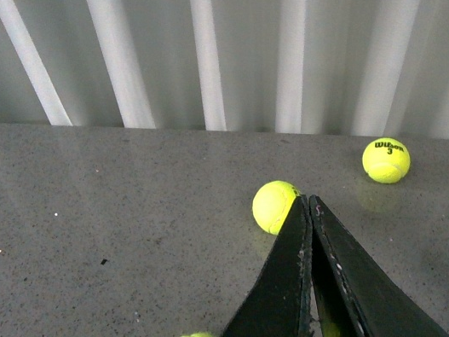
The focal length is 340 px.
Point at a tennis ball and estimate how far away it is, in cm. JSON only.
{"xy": [386, 158], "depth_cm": 49.4}
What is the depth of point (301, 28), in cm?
51.9
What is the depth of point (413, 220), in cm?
47.0
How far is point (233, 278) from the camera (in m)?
0.386
